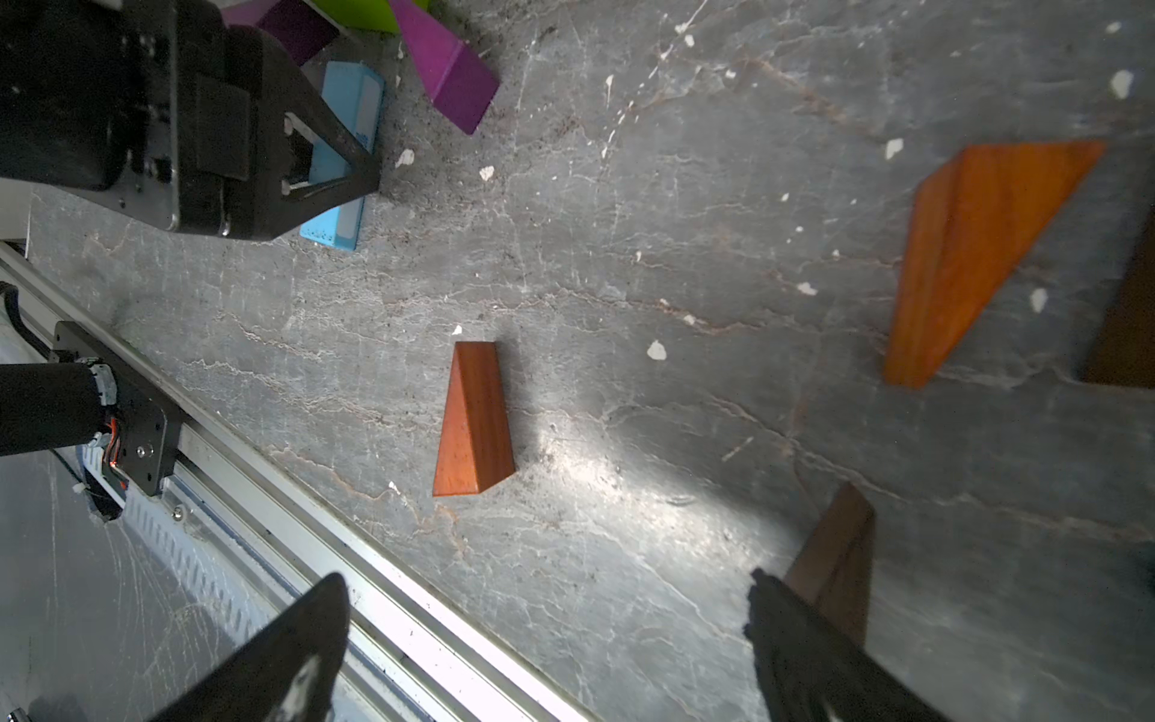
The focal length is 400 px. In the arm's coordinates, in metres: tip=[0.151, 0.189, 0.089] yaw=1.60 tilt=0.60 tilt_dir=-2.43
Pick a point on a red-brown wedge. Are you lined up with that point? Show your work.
Red-brown wedge: at (475, 425)
Going straight down, the gripper lands at: (636, 491)
Gap right in the image ≈ -0.062 m
Gap up in the image ≈ 0.025 m
Image right, in the arm's axes = (cos(yaw), sin(yaw)) = (cos(1.60), sin(1.60)) = (-0.029, 1.000)
Image up, in the arm's axes = (-sin(yaw), cos(yaw)) = (-1.000, -0.029)
Move = gap right · image right + gap up · image up = -0.062 · (-0.029, 1.000) + 0.025 · (-1.000, -0.029) = (-0.023, -0.063) m
New position = tip + move = (0.151, 0.189) + (-0.023, -0.063) = (0.128, 0.126) m
Length of the move = √((-0.023)² + (-0.063)²) = 0.067 m
Lined up (within 0.02 m)? 0.067 ≥ 0.02, so no
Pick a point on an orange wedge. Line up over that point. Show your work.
Orange wedge: at (982, 249)
Going straight down, the gripper lands at: (636, 491)
Gap right in the image ≈ 0.093 m
Gap up in the image ≈ 0.077 m
Image right, in the arm's axes = (cos(yaw), sin(yaw)) = (cos(1.60), sin(1.60)) = (-0.029, 1.000)
Image up, in the arm's axes = (-sin(yaw), cos(yaw)) = (-1.000, -0.029)
Move = gap right · image right + gap up · image up = 0.093 · (-0.029, 1.000) + 0.077 · (-1.000, -0.029) = (-0.080, 0.091) m
New position = tip + move = (0.151, 0.189) + (-0.080, 0.091) = (0.071, 0.280) m
Length of the move = √((-0.080)² + 0.091²) = 0.121 m
Already lined up (within 0.02 m)? 0.121 ≥ 0.02, so no
